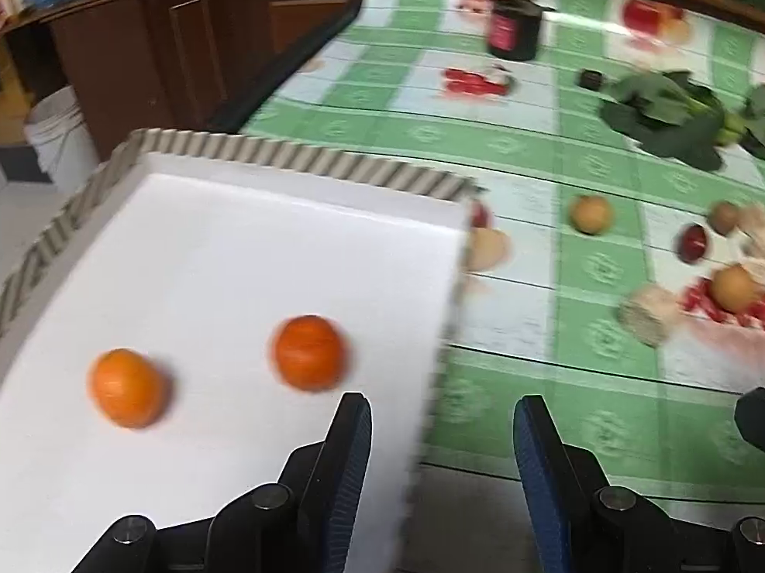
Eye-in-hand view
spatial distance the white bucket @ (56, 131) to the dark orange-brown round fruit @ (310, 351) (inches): 70.1
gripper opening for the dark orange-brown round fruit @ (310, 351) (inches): 1.2
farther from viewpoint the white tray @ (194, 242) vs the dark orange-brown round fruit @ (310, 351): white tray
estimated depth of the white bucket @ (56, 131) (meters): 1.218
